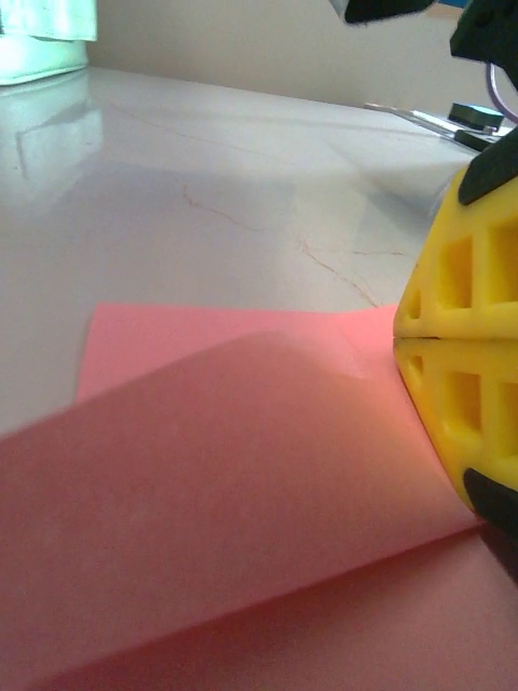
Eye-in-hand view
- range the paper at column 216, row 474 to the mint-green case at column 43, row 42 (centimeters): 39
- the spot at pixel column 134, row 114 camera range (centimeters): 28
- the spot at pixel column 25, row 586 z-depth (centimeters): 5
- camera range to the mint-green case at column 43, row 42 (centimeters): 32
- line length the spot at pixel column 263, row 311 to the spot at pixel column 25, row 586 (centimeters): 7
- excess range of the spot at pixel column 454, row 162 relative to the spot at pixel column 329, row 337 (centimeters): 23
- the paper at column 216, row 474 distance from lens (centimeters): 6
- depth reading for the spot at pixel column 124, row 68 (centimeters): 51
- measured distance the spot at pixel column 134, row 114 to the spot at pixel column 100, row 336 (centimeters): 25
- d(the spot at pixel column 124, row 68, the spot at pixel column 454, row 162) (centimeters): 42
